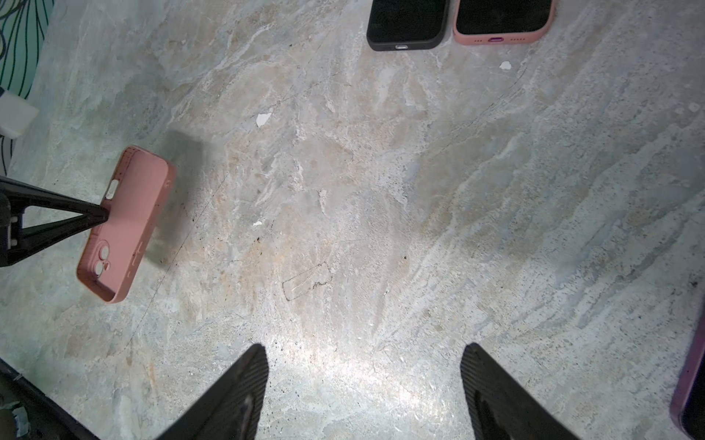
- With x increasing rightward, is the step dx from the image centre to the pink cover at pixel (138, 202) positive?
- no
- Which side of the pink cover at pixel (138, 202) would you tap to send it toward the middle of the picture, left or right?
- left
